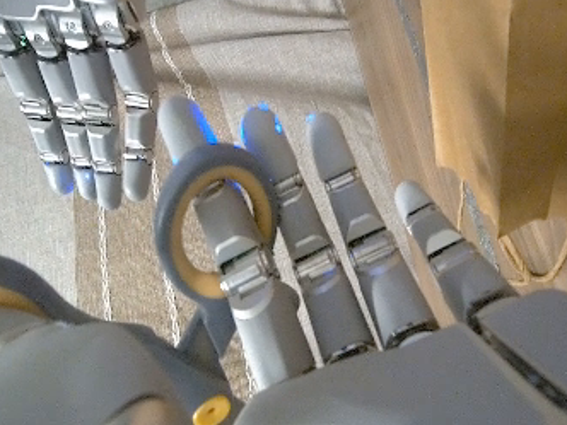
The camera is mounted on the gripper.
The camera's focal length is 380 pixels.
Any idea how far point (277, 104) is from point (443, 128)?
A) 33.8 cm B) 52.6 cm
B) 52.6 cm
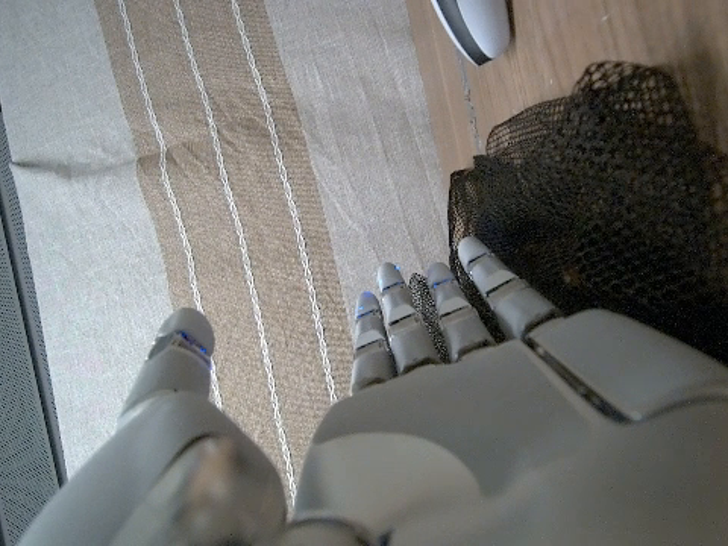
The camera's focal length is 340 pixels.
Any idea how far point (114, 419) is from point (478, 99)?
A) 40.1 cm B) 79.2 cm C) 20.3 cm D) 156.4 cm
B) 79.2 cm
